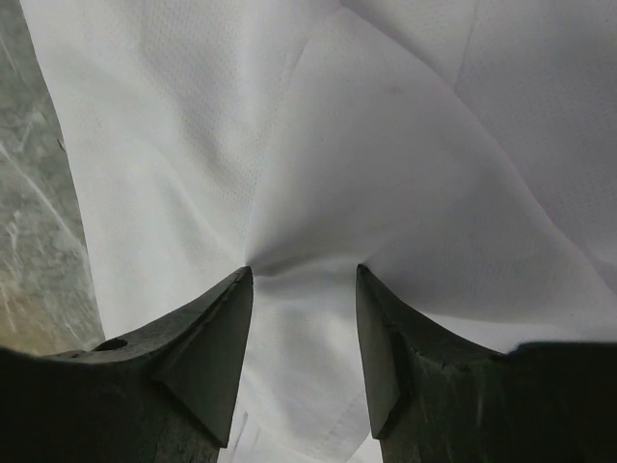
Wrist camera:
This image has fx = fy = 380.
the spot at pixel (113, 79) depth (from camera): 14 cm.
the spot at pixel (263, 37) z-depth: 11 cm.
camera-to-spot at pixel (288, 35) distance: 11 cm.
the spot at pixel (224, 111)/the spot at pixel (184, 397) farther from lens: The spot at pixel (224, 111).
depth at the spot at pixel (399, 155): 12 cm.
